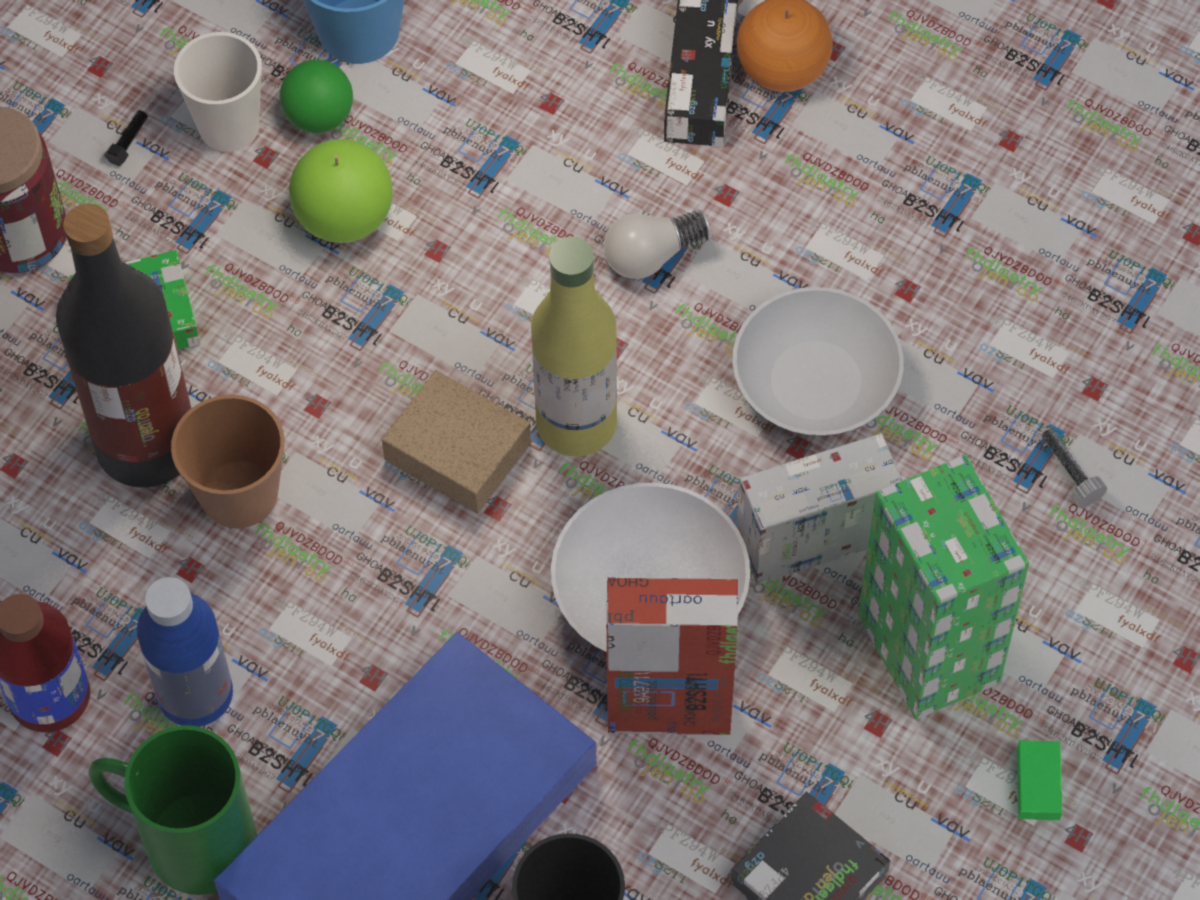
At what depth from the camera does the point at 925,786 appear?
7.421ft

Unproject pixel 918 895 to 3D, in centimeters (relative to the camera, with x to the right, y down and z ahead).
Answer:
(21.8, 30.5, 222.4)

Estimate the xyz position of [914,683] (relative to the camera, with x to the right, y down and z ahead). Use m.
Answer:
(0.218, 0.162, 2.250)

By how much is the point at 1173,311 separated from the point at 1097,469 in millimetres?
150

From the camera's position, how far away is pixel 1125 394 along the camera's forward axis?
2410 mm

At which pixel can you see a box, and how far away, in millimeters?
(941,586), 2123 millimeters

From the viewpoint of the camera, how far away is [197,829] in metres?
2.129

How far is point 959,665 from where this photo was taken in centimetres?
223.3

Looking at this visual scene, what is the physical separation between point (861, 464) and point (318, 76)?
53.5 centimetres

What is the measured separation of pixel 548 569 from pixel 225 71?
0.483 meters

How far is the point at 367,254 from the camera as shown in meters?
2.473

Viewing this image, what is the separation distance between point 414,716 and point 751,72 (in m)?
0.597

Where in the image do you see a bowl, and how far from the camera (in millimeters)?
(818,361), 2421 millimeters

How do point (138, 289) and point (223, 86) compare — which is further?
point (223, 86)

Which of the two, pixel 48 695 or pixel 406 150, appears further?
pixel 406 150

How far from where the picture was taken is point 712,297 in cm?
245.3

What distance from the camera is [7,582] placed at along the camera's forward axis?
7.688ft

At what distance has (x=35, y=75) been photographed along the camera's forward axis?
2555 millimetres

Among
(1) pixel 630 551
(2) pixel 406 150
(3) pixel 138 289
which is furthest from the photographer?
(2) pixel 406 150
